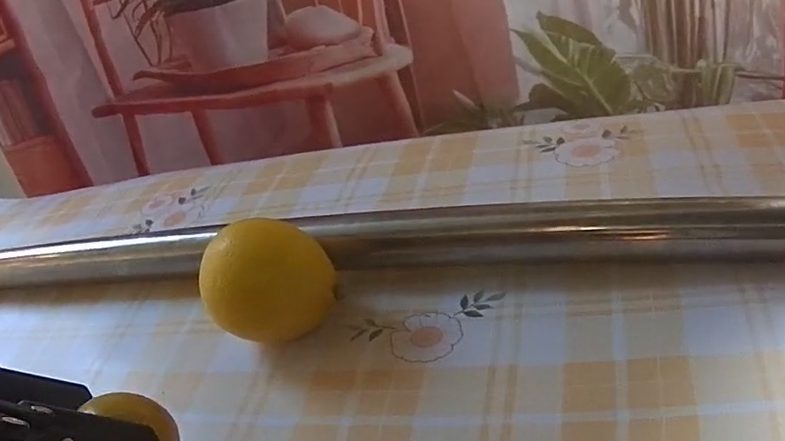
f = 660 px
Prompt: How far should the jaws open to grab the yellow fruit near [263, 276]? [millimeters] Roughly is fine. Number only.
Response: 60

Prompt: How much distance separates the camera from the yellow fruit near [263, 276]? [millimeters] Roughly is fine. Number only.
Response: 270

